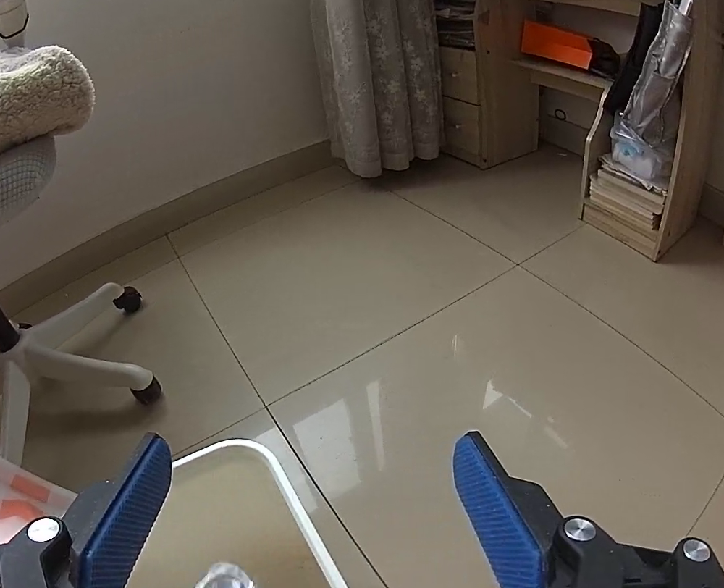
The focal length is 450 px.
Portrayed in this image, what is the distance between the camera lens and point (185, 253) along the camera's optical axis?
1116mm

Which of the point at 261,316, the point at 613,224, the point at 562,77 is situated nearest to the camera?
the point at 261,316

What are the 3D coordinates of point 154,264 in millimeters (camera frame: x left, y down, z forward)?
(550, -85, 1100)

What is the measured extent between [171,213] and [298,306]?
594 millimetres

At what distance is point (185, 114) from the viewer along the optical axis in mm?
1110

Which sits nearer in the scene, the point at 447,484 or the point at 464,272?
the point at 447,484

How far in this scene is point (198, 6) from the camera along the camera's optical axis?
3.164 ft

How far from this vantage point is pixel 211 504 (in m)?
0.344

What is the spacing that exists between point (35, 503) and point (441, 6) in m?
1.416

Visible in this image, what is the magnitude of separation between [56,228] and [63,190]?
0.113 meters

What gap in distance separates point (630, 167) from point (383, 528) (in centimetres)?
91.0

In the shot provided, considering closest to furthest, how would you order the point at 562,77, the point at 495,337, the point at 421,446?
1. the point at 421,446
2. the point at 495,337
3. the point at 562,77

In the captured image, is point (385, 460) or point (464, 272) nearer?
point (385, 460)

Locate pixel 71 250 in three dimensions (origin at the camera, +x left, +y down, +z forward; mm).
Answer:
(824, -141, 1079)

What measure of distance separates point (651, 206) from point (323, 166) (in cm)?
98.6

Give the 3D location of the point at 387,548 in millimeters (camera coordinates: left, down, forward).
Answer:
(-40, 325, 508)

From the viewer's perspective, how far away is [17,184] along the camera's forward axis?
39.4 centimetres

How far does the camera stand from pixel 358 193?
1.247 metres

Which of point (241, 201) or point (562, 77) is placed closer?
point (562, 77)

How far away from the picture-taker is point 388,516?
545mm

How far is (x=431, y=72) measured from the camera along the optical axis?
113.3cm

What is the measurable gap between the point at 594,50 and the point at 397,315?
906 mm

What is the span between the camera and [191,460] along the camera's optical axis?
1.094ft
